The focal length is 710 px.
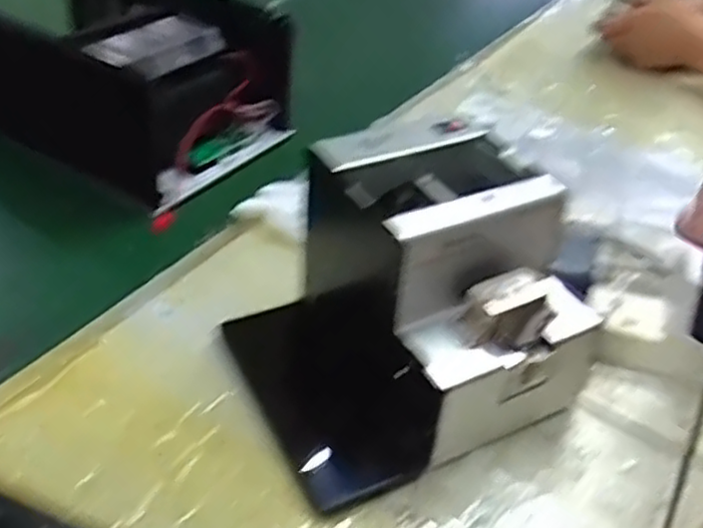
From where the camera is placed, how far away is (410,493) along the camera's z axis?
0.43m

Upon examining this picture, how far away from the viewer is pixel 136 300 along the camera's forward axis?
54.6cm

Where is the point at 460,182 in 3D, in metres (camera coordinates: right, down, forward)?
(0.078, -0.059, 0.513)

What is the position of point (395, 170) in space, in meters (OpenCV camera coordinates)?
(0.030, -0.065, 0.495)

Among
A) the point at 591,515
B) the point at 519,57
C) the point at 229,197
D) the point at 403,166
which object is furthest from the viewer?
the point at 229,197

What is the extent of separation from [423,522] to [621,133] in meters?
0.58

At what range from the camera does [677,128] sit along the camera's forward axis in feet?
2.94

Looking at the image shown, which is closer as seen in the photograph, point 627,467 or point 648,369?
point 627,467

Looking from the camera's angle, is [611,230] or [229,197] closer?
[611,230]

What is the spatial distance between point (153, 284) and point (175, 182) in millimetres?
140

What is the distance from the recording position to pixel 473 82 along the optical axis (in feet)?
2.91

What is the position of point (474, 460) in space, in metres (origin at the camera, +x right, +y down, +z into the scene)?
(0.078, 0.125, 0.455)

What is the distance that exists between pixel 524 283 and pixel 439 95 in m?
0.51

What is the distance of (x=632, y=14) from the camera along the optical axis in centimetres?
91.4

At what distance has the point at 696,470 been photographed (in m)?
0.46

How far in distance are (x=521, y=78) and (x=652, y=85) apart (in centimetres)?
18.8

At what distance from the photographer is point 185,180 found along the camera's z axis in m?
0.68

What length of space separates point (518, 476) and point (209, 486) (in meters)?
0.19

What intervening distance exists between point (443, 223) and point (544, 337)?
9.5cm

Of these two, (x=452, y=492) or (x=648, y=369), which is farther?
(x=648, y=369)

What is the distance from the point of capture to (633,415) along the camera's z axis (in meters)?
0.48

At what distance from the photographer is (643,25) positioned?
909 millimetres

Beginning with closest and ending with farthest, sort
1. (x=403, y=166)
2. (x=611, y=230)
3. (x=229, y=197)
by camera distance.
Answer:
(x=403, y=166)
(x=611, y=230)
(x=229, y=197)
